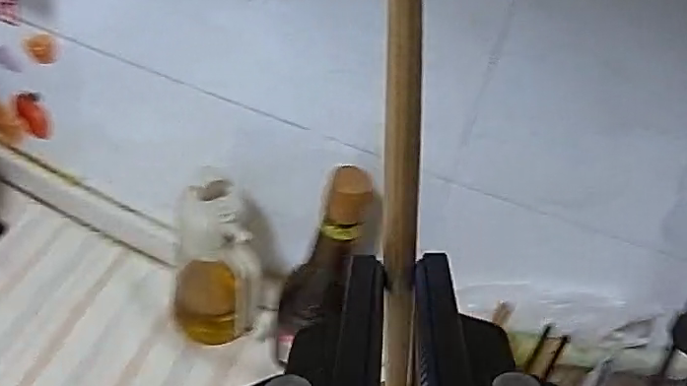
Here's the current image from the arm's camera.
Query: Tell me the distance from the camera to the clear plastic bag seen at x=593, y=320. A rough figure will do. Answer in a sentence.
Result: I'd say 457 mm.
